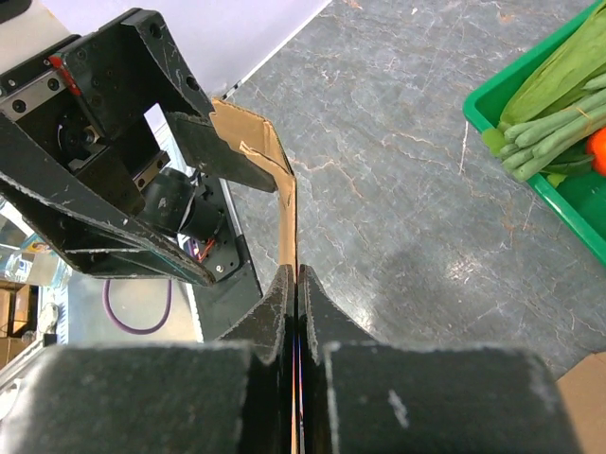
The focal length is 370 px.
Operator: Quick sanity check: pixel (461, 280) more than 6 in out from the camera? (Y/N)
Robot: Y.
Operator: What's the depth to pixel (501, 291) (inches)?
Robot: Roughly 14 in.
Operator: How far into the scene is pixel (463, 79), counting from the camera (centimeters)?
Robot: 44 cm or so.
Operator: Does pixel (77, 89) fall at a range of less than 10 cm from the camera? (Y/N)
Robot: N.
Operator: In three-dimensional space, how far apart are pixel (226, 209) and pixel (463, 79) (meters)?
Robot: Just about 0.38 m.
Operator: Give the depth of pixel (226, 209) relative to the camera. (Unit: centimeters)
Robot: 59 cm, roughly.
